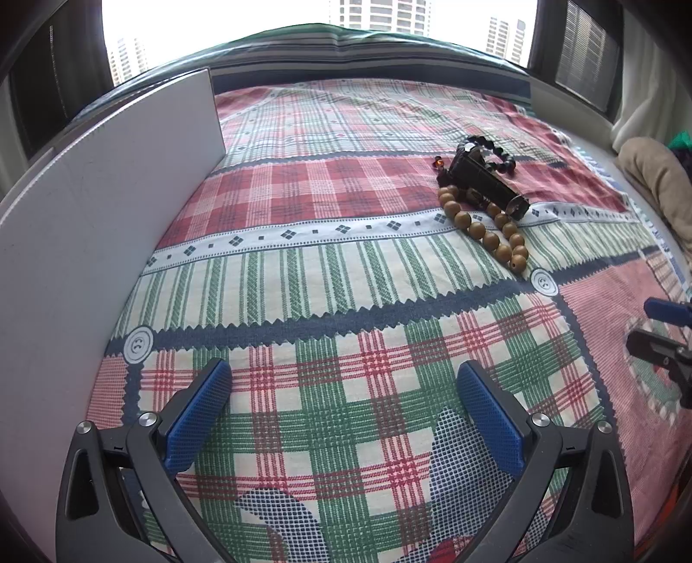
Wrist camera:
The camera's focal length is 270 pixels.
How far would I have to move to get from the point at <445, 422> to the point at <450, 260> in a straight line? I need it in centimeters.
~8.9 cm
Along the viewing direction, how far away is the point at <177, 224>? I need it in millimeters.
~167 mm
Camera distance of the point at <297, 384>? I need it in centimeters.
~10.4 cm
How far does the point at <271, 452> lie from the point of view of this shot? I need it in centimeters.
~8.7 cm
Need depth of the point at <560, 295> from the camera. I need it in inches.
~5.1 in
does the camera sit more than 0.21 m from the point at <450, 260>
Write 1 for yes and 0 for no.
0
